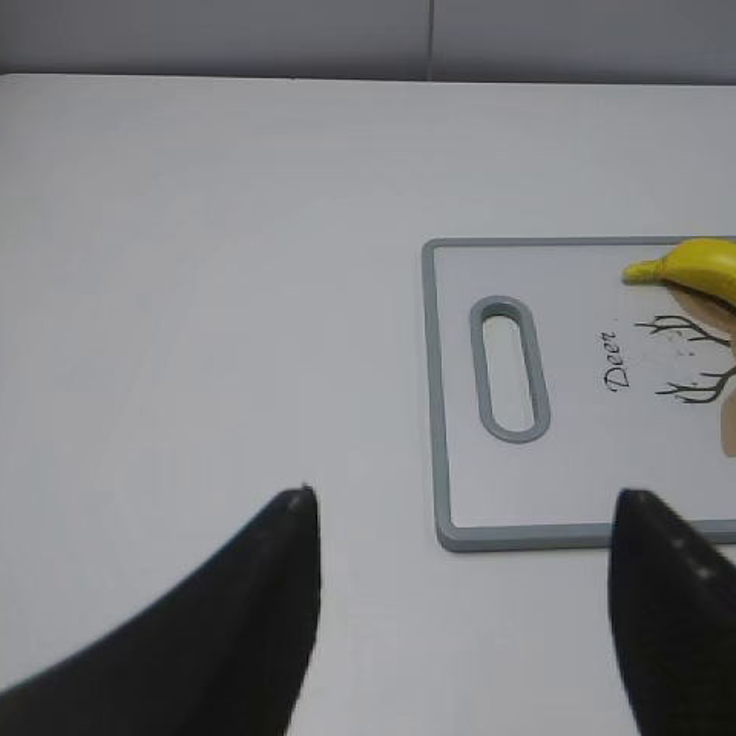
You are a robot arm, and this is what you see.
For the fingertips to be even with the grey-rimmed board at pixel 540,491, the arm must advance 9.6 inches.
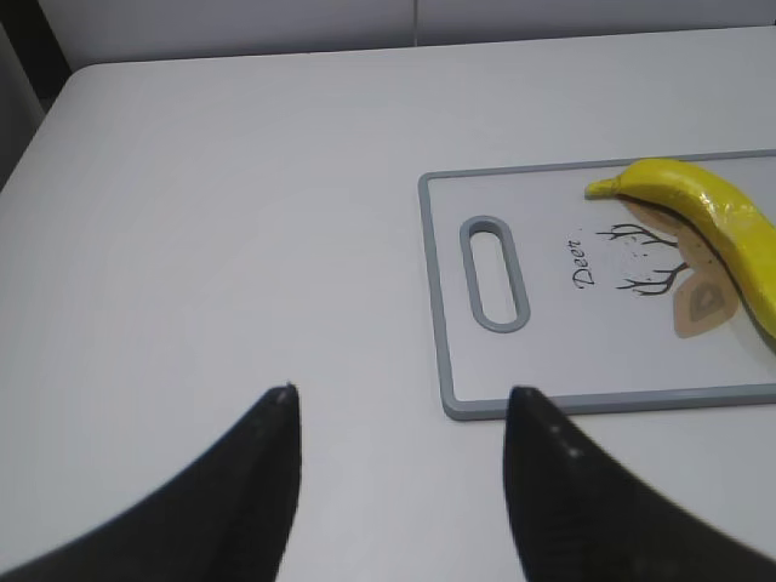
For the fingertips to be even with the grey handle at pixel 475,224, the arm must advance 14.2 inches.
